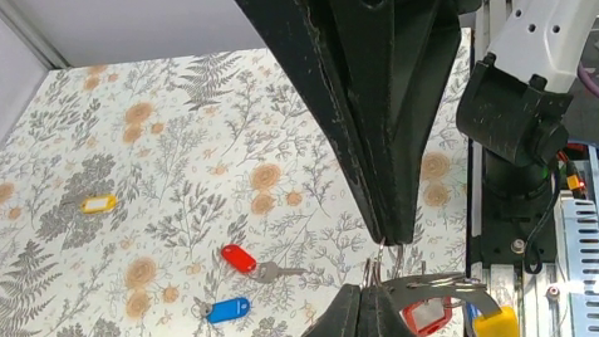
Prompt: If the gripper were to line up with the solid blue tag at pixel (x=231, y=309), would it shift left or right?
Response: left

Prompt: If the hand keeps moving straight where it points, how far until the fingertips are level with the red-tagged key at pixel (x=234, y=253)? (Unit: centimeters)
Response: 24.8 cm

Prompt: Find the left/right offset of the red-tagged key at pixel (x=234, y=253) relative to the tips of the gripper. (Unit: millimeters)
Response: 145 mm left

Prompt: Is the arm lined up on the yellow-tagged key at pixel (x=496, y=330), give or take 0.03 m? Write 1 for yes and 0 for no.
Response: 0

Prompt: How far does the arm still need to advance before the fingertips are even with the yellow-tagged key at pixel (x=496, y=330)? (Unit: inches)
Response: 0.5 in

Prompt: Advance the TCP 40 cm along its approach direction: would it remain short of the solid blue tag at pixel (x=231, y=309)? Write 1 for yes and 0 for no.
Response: 0

